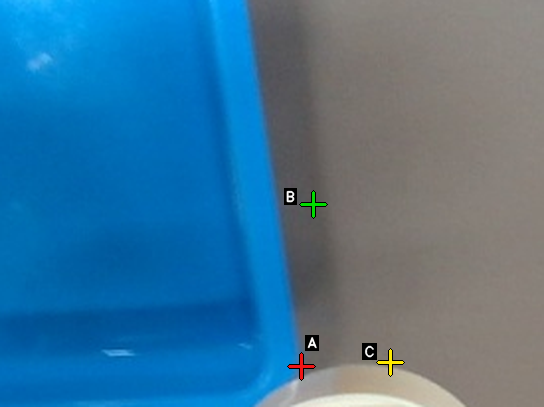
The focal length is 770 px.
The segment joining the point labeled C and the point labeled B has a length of 0.092 metres.
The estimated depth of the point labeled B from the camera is 0.362 metres.
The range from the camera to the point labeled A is 0.393 metres.
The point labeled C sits 0.382 metres from the camera.
